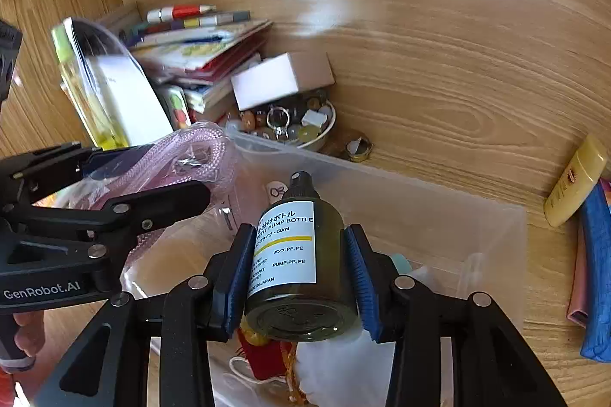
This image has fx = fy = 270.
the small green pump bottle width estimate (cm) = 3.5
